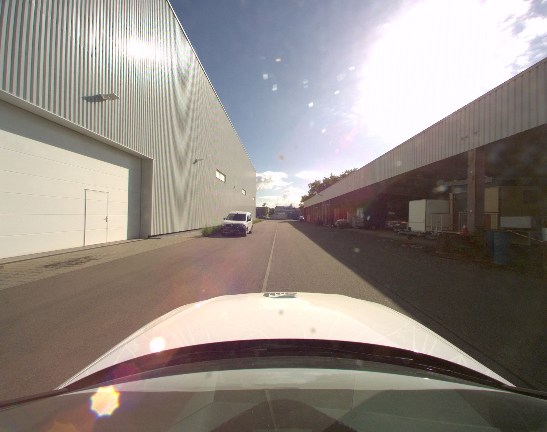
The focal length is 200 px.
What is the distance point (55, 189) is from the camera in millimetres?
7107

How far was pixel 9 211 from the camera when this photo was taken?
5.90 metres

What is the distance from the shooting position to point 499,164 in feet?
45.1

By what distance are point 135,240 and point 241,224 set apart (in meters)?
6.15

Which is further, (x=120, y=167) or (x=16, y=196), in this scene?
(x=120, y=167)

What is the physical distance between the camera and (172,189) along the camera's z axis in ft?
44.7

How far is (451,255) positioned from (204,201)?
18101 millimetres

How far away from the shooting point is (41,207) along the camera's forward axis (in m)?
6.70

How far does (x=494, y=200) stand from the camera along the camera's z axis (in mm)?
8777

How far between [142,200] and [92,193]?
288cm

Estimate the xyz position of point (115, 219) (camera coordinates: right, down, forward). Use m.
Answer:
(-7.69, 0.24, 9.74)

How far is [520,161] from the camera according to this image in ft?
42.0

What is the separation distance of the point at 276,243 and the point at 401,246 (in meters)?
6.18

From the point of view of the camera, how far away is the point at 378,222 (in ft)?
66.0

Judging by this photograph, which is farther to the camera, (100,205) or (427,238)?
(427,238)

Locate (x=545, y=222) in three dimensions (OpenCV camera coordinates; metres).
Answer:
(8.23, 0.22, 6.29)

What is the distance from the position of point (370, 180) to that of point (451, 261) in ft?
35.4

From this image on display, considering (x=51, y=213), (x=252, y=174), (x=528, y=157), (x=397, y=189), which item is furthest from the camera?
(x=252, y=174)

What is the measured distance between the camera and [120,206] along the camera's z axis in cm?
1004

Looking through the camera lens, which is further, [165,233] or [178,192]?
[178,192]

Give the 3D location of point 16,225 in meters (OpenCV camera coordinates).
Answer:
(-7.77, 0.32, 6.09)

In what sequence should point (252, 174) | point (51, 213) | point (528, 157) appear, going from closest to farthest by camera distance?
point (51, 213) → point (528, 157) → point (252, 174)

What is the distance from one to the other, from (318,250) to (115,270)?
22.8ft
